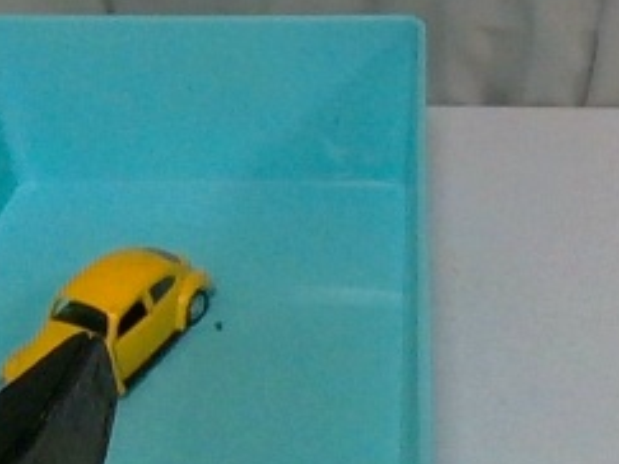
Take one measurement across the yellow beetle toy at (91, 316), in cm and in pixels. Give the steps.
Actual span ≈ 4.8 cm
Edges: (63, 288), (144, 369)
Apparent span = √((144 - 63)² + (369 - 288)²) = 115 px
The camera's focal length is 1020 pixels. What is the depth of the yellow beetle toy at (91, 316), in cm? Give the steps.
Distance = focal length · actual span / apparent span = 1020 · 4.8 / 115 = 42.6 cm
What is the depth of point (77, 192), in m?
0.572
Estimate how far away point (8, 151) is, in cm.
56.3
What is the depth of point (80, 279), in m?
0.430
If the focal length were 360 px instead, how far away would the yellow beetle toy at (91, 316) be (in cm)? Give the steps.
Distance = focal length · actual span / apparent span = 360 · 4.8 / 115 = 15.0 cm
